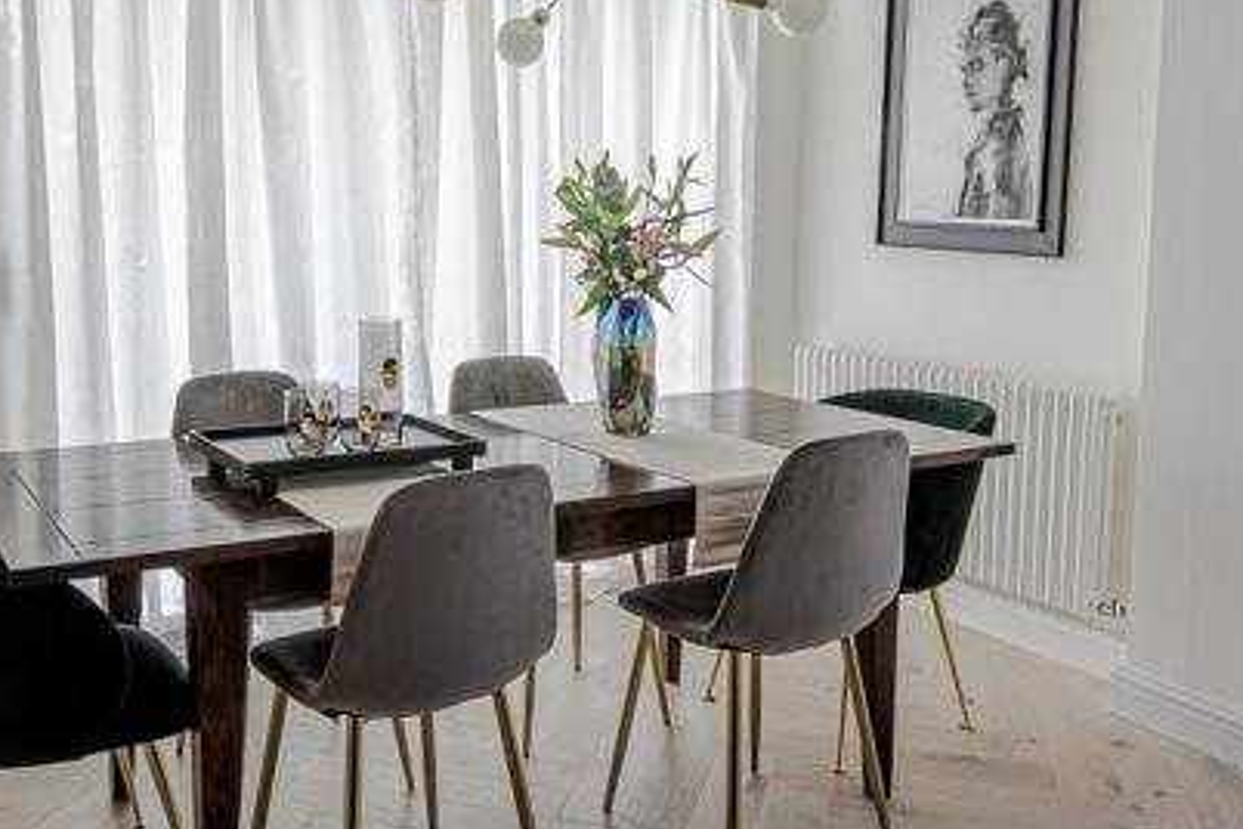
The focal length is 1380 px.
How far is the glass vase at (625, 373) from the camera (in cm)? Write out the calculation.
Endpoints: (626, 294), (626, 436)
Physical size ~ 32.4 cm
Size in pixels = 436 - 294 = 142 px
Depth = focal length * physical size / size in pixels = 1380 * 32.4 / 142 = 314.9 cm
